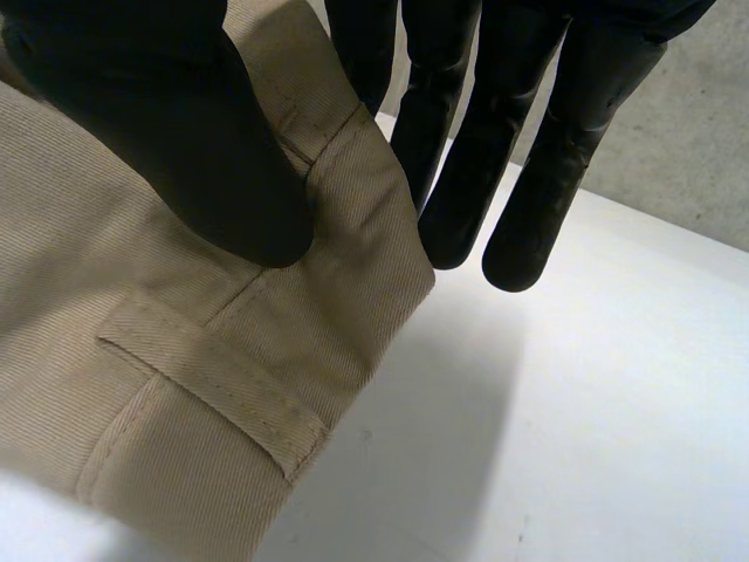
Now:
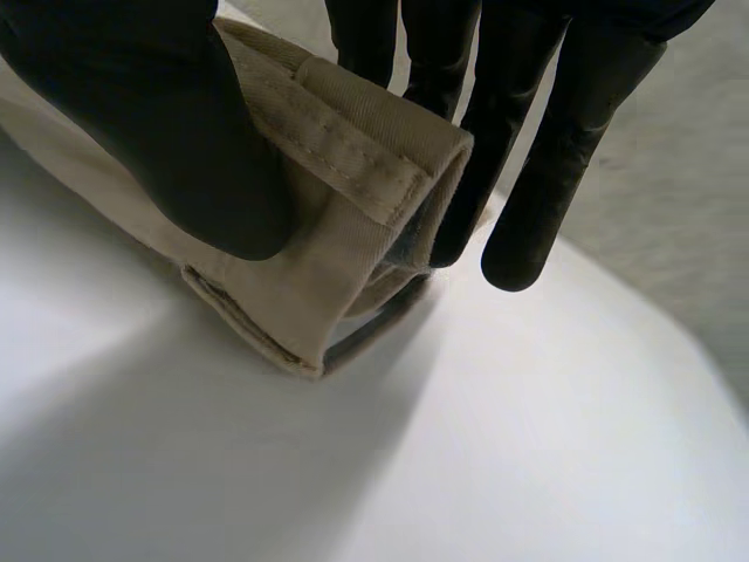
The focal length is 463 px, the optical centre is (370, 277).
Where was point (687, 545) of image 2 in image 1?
out of view
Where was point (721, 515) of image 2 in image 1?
out of view
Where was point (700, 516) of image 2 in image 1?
out of view
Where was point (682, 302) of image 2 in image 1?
out of view
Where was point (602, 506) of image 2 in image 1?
out of view
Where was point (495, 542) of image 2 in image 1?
out of view
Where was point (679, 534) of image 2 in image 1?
out of view
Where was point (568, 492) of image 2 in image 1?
out of view
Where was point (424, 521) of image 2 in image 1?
out of view
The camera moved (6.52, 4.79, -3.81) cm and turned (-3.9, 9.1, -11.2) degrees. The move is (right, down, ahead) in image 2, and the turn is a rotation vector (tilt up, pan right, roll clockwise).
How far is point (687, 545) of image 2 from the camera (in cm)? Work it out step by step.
Same point in image 1: out of view, so can't triangulate
Estimated depth ≈ 32.6 cm
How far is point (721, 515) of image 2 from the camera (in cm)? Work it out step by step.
Same point in image 1: out of view, so can't triangulate
Estimated depth ≈ 37.5 cm
